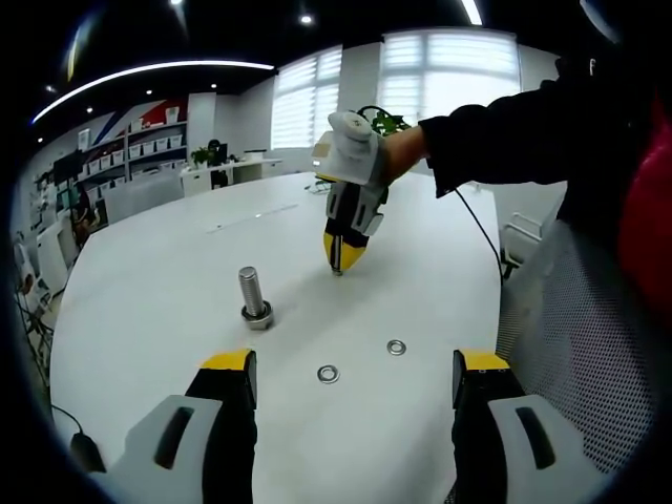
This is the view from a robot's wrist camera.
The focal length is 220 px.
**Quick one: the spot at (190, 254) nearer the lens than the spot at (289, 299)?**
no

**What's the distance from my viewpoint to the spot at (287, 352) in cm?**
19.4

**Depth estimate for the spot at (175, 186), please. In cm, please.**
81.2

